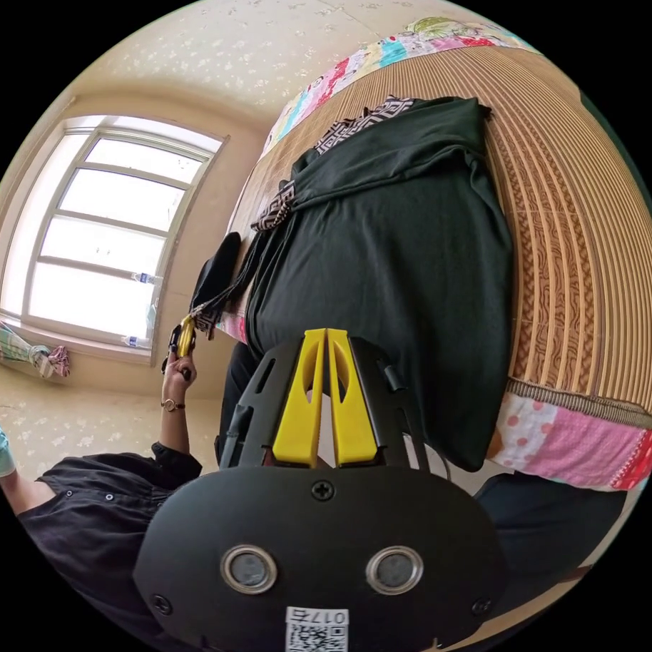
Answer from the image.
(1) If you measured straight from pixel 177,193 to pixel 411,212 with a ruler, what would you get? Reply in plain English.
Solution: It's about 75.7 inches.
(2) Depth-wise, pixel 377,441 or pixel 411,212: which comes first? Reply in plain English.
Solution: Pixel 377,441 is closer.
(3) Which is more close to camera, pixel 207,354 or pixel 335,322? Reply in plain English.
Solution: It's pixel 335,322.
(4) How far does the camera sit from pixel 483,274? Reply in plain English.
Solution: Maybe 5.2 inches.
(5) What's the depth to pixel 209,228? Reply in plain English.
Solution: Pixel 209,228 sits about 49.3 inches away.
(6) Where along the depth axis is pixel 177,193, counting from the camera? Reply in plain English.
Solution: 46.6 inches, roughly.
